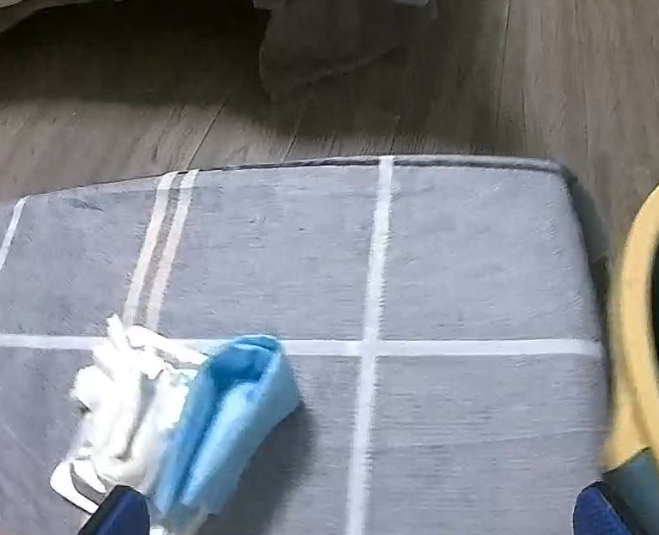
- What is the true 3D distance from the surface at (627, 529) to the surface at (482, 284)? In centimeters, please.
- Roughly 18.4 cm.
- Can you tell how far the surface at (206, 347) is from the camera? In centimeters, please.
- Roughly 25.9 cm.
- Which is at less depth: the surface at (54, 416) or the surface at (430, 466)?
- The surface at (430, 466).
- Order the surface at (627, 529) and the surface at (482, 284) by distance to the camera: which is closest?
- The surface at (627, 529).
